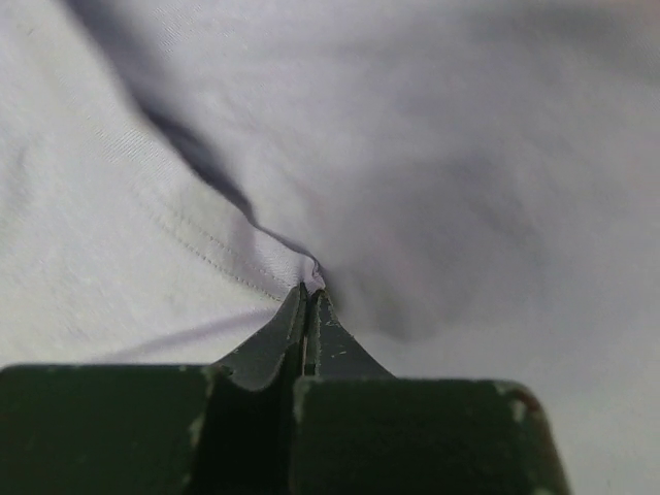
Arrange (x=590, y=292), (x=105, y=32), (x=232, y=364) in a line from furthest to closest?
(x=590, y=292), (x=105, y=32), (x=232, y=364)

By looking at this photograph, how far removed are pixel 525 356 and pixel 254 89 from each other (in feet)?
0.482

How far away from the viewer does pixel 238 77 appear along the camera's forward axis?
0.422 feet

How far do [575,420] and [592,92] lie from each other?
0.452ft

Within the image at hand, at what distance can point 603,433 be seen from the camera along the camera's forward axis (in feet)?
0.592

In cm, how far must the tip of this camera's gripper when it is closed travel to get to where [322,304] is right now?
2.5

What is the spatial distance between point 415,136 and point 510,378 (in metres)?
0.110

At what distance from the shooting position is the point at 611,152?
0.137m

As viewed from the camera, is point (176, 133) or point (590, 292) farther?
point (590, 292)

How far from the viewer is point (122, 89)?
5.03 inches

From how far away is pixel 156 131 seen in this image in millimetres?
133

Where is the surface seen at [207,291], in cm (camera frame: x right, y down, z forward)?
(-4.6, 1.6, 15.2)

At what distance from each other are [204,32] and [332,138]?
0.168 feet

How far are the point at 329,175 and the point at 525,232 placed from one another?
0.075 metres

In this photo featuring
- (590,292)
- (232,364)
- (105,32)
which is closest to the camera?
(232,364)

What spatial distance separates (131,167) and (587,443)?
0.733ft

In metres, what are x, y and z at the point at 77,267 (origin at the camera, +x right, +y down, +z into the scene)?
(-0.093, 0.007, 0.149)

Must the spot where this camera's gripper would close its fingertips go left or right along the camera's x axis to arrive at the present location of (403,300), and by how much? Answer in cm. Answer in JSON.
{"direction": "right", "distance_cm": 3.5}

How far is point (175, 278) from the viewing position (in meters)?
0.151

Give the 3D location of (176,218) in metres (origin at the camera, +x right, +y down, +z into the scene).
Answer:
(-0.053, -0.011, 0.142)

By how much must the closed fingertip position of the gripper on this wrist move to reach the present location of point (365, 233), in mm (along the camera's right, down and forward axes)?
(19, -24, -3)

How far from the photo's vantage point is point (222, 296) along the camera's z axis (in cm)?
15.3

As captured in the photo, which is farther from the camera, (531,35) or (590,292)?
(590,292)

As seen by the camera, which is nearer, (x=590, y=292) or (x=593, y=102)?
(x=593, y=102)

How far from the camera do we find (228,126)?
0.134 m

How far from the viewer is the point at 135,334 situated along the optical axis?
0.159m

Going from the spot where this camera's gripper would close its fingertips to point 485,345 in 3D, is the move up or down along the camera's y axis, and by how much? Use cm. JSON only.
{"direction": "down", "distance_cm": 2.1}
